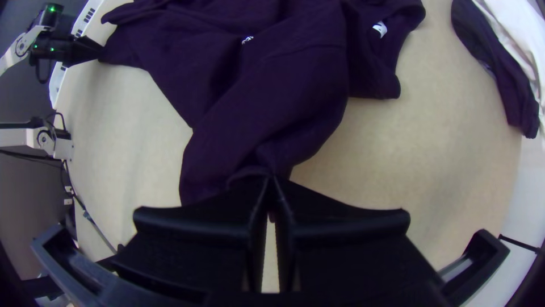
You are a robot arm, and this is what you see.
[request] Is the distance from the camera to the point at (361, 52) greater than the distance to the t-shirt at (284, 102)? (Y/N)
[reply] Y
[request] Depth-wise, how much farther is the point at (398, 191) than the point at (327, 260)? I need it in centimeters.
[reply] approx. 13.9 centimetres
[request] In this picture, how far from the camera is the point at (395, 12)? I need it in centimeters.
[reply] approx. 18.1 centimetres
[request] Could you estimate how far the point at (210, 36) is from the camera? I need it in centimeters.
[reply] approx. 21.4 centimetres
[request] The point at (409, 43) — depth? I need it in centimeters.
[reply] approx. 18.9 centimetres
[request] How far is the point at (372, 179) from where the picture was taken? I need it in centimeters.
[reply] approx. 18.1 centimetres
